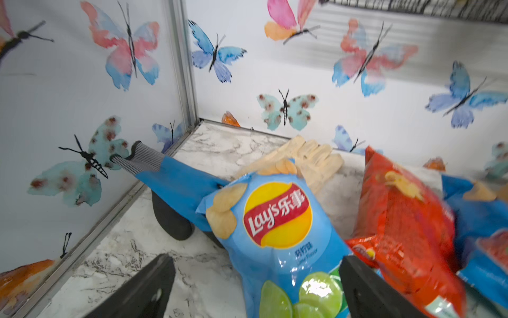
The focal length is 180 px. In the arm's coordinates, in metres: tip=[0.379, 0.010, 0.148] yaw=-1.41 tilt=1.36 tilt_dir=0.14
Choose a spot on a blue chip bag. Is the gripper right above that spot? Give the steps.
Blue chip bag: pixel (284, 245)
Where the gripper would land: below the image
Error right in the image ~ 0.034 m
Error up in the image ~ 0.045 m
Image right, in the arm's axes = (cos(yaw), sin(yaw)) = (cos(-1.41), sin(-1.41)) = (0.160, -0.987)
Image up, in the arm's axes = (-sin(yaw), cos(yaw)) = (0.987, 0.160)
Move = error right * image right + error up * image up = 0.034 * (0.160, -0.987) + 0.045 * (0.987, 0.160) = (0.050, -0.026) m
Goal = tip + move = (0.379, 0.010) + (0.050, -0.026) = (0.429, -0.016) m
Distance to move = sqrt(0.050**2 + (-0.026)**2) = 0.056 m
Lined up (within 0.02 m)? 0.056 >= 0.02, so no
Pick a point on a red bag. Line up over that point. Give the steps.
Red bag: pixel (404, 232)
Where the gripper would land: below the image
Error right in the image ~ 0.170 m
Error up in the image ~ 0.064 m
Image right, in the arm's axes = (cos(yaw), sin(yaw)) = (cos(-1.41), sin(-1.41)) = (0.160, -0.987)
Image up, in the arm's axes = (-sin(yaw), cos(yaw)) = (0.987, 0.160)
Move = error right * image right + error up * image up = 0.170 * (0.160, -0.987) + 0.064 * (0.987, 0.160) = (0.090, -0.158) m
Goal = tip + move = (0.379, 0.010) + (0.090, -0.158) = (0.469, -0.148) m
Distance to move = sqrt(0.090**2 + (-0.158)**2) = 0.182 m
Lined up already (within 0.02 m)? 0.182 >= 0.02, so no
